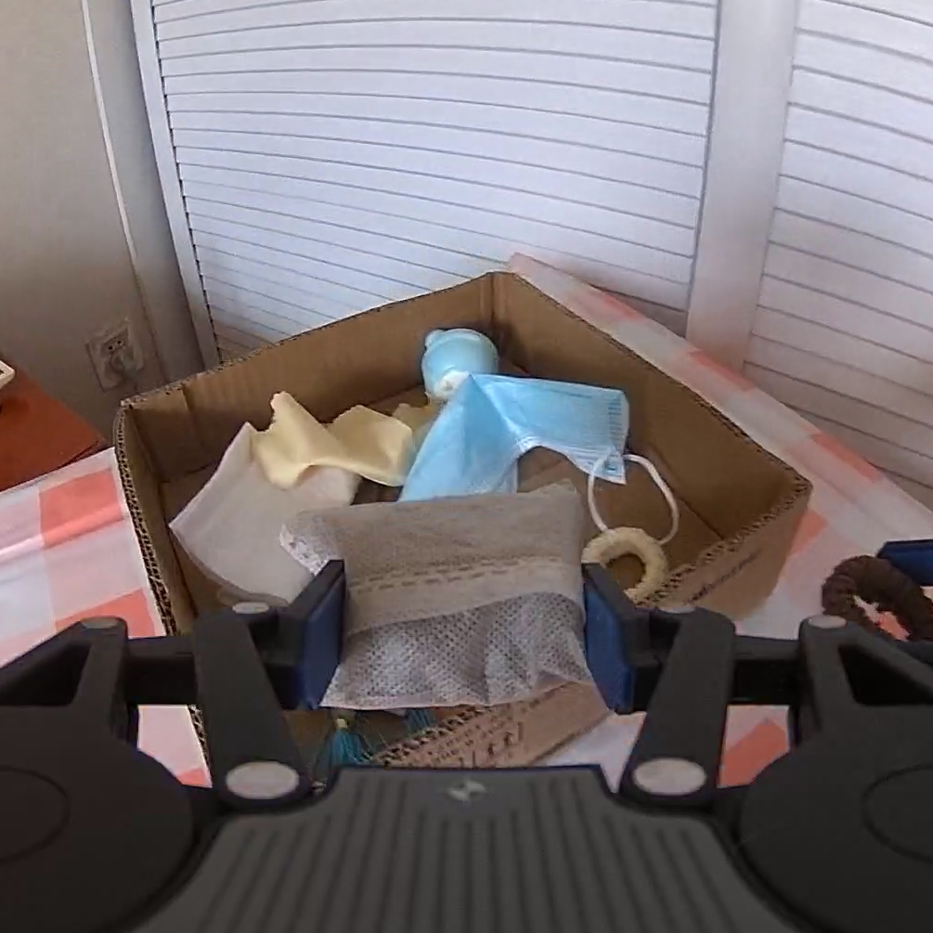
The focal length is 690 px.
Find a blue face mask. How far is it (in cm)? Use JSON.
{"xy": [491, 420], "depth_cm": 35.9}
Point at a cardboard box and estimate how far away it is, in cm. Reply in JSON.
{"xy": [744, 499], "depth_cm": 30.6}
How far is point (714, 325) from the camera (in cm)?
49.8
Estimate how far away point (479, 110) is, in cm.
56.1
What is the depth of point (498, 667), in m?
0.13
